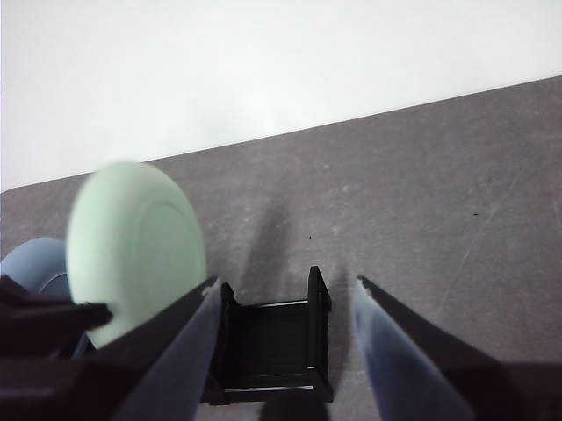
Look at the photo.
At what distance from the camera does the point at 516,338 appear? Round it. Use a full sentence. The z-distance from the camera to the point at 516,338 is 16 inches.
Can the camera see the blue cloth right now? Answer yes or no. no
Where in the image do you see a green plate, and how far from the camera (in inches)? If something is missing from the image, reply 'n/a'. 136,241, 13 inches
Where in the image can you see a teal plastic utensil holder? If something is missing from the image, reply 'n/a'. n/a
